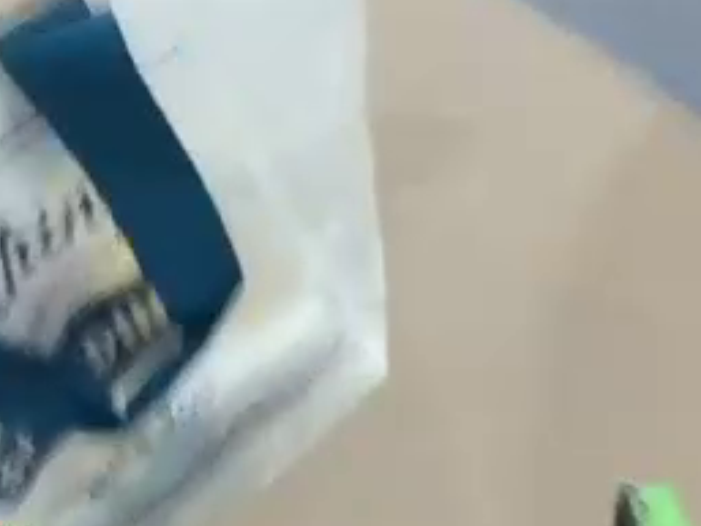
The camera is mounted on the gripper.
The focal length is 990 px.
depth of the point at (118, 521): 47.6 cm
the point at (309, 483) depth from viewpoint: 50.3 cm
true distance the point at (50, 380) to the point at (347, 486): 19.7 cm
